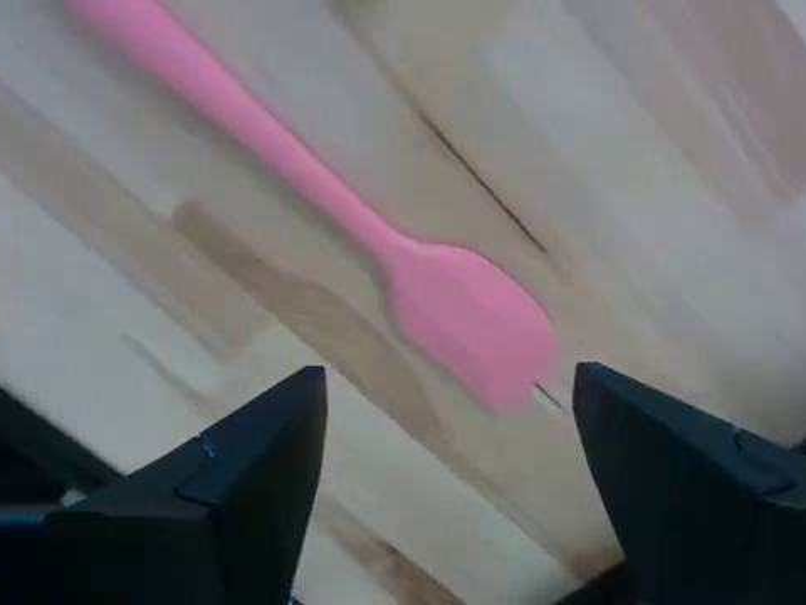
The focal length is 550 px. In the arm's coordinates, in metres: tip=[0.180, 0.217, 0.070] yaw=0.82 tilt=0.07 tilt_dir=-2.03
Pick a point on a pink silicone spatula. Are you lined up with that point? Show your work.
Pink silicone spatula: pixel (454, 316)
Where the gripper would land: (457, 262)
Gap right in the picture ≈ -0.001 m
Gap up in the picture ≈ -0.020 m
Picture right, in the arm's axes = (cos(yaw), sin(yaw)) = (cos(0.82), sin(0.82)) = (0.682, 0.731)
Picture up, in the arm's axes = (-sin(yaw), cos(yaw)) = (-0.731, 0.682)
Move = gap right · picture right + gap up · picture up = -0.001 · (0.682, 0.731) + (-0.020) · (-0.731, 0.682) = (0.014, -0.014) m
New position = tip + move = (0.180, 0.217) + (0.014, -0.014) = (0.194, 0.203) m
Distance to move = √(0.014² + (-0.014)²) = 0.01980 m
Lined up (within 0.02 m)? 0.01980 < 0.02, so yes
